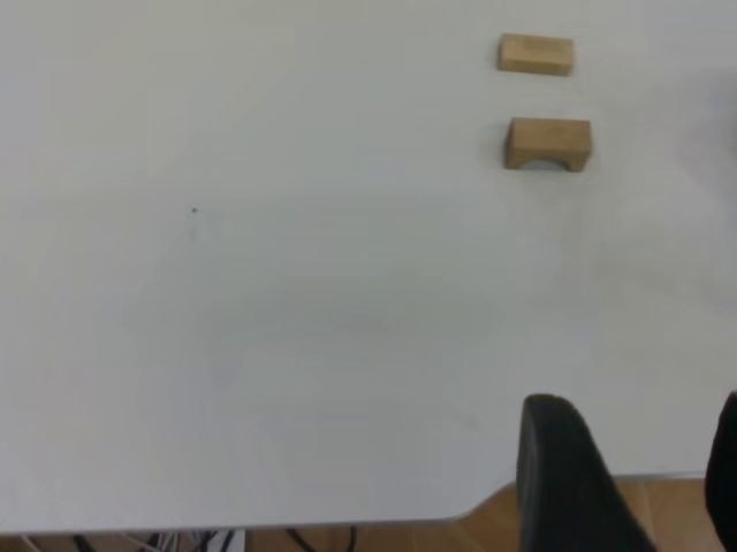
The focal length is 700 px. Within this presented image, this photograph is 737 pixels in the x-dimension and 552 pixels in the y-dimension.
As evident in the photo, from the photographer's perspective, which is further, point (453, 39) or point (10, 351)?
point (453, 39)

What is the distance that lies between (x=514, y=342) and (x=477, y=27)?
1.001 feet

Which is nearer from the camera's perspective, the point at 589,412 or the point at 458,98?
the point at 589,412

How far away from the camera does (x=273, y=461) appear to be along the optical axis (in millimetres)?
476

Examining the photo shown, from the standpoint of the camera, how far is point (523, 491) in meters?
0.118

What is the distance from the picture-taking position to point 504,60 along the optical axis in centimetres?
61.3

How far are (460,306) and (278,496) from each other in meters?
0.187

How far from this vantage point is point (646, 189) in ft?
1.867

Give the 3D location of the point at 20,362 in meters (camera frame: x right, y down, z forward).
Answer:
(-0.253, 0.056, 0.506)

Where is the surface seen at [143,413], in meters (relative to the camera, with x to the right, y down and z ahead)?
(-0.161, 0.089, 0.490)

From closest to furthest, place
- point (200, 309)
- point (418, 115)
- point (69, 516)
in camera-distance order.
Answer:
point (69, 516) → point (200, 309) → point (418, 115)

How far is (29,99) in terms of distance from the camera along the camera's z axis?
606 mm

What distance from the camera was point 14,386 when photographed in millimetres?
499

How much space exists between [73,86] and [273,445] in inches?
14.31

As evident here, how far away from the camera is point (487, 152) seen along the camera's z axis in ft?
1.917

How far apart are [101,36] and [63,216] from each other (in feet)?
0.614

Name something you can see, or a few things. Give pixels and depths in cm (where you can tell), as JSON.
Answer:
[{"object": "arched block", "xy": [549, 143], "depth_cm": 55.1}, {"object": "flat block", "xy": [536, 54], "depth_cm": 61.1}, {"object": "wooden floor", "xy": [484, 533]}]

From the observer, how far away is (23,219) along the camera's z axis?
0.556 meters
